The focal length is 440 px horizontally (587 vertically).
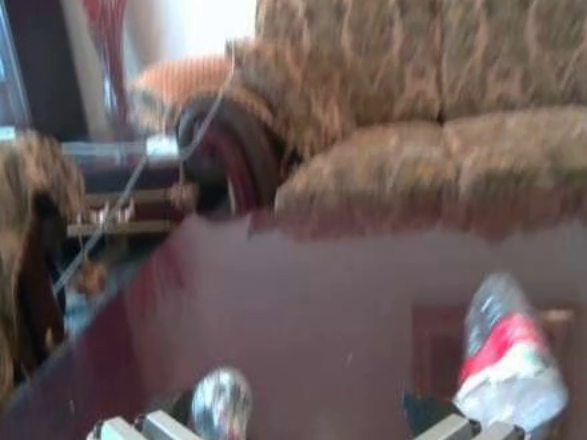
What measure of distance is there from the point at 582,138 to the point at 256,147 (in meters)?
0.92

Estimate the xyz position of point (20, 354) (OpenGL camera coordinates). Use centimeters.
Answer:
(-65.0, -23.9, -97.8)

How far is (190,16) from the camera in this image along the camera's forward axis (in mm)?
2273

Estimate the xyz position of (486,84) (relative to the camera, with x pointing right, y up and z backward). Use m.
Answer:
(0.737, 0.387, -1.724)

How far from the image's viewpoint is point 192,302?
0.65 m

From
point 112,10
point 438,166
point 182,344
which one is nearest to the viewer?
point 182,344

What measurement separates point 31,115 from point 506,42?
2.18 m

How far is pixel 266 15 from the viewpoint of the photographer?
1.89m

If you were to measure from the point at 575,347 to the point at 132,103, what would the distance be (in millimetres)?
1946

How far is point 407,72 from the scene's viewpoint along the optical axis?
178.1 cm

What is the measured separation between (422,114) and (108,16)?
157.5 centimetres

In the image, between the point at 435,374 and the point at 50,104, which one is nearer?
the point at 435,374

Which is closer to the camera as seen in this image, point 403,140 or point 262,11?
point 403,140

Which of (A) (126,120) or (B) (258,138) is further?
(A) (126,120)

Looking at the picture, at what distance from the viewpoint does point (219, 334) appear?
0.56 m

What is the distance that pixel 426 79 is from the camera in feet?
5.81

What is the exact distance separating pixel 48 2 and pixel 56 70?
0.861ft

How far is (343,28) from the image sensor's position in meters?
1.82

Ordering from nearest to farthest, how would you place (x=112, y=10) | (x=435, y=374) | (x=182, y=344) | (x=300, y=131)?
(x=435, y=374) < (x=182, y=344) < (x=300, y=131) < (x=112, y=10)

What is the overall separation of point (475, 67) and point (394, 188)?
2.370 ft

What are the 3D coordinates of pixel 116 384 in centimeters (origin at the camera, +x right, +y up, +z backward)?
(-21.0, -14.6, -49.2)

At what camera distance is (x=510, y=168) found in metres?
1.20

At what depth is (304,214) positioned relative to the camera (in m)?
0.92
